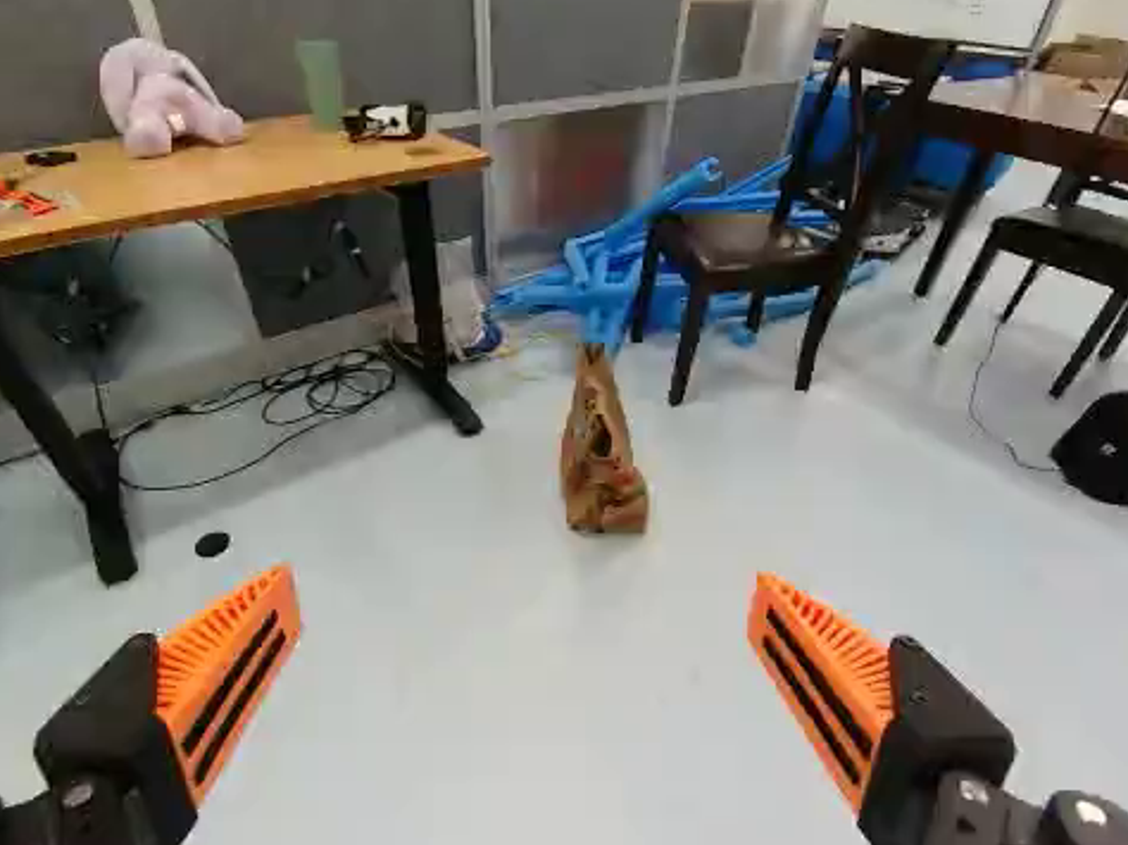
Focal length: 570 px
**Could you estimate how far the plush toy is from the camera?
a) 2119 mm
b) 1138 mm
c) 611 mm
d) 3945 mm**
b

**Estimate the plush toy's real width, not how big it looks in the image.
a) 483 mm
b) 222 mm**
b

